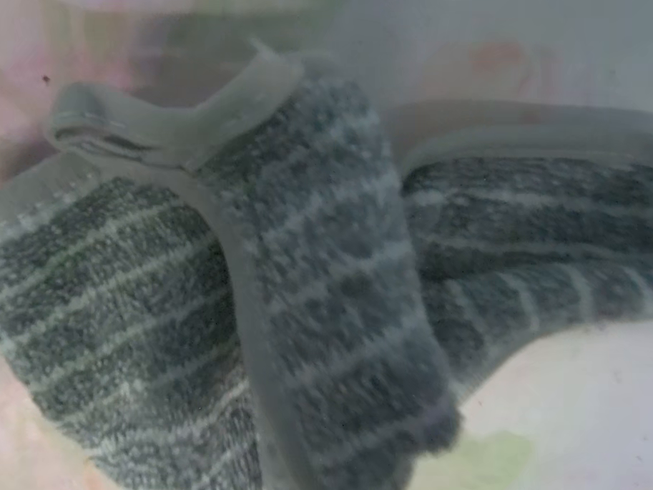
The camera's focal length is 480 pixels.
* **the crumpled grey cloth near (174,317) camera depth (cm):** 11.0
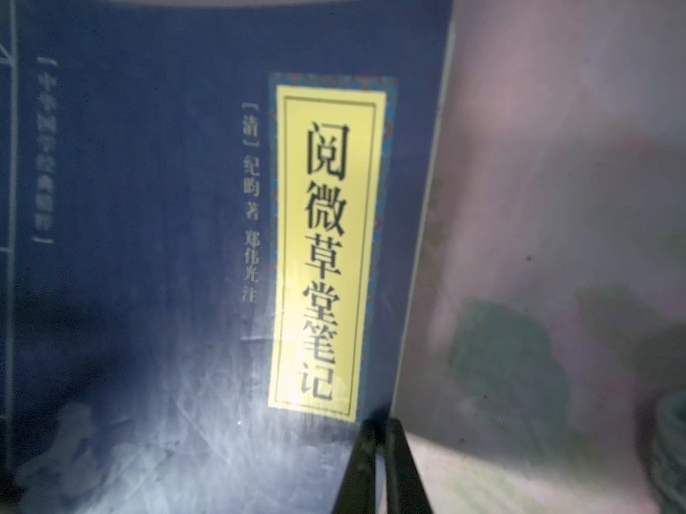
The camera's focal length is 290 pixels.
* **point (133,26) camera depth (cm):** 8.1
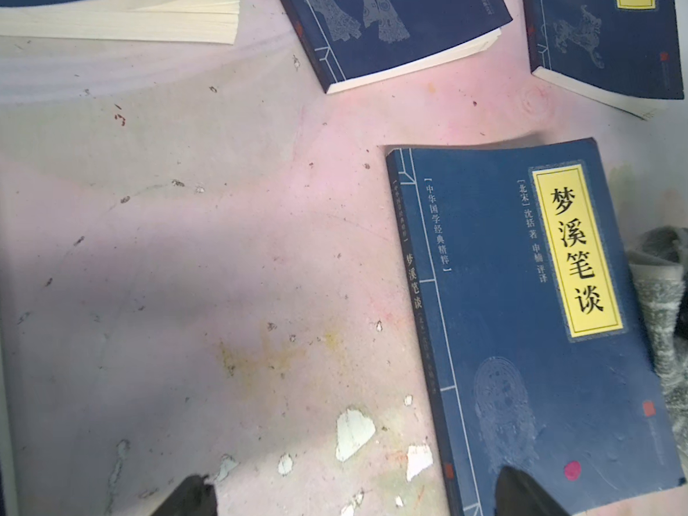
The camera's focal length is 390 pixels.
* **point (151,227) camera depth (cm):** 16.0
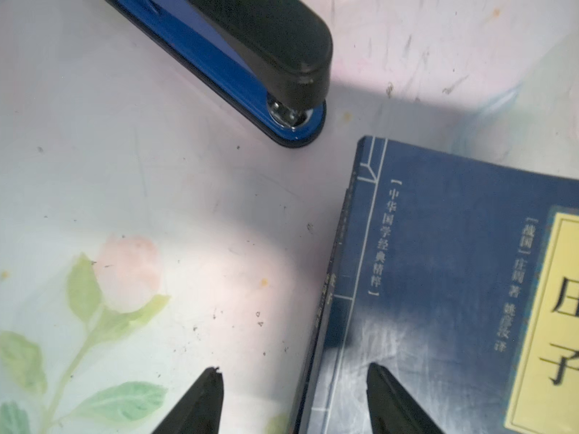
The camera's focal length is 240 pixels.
* **point (83,302) camera depth (cm):** 14.9
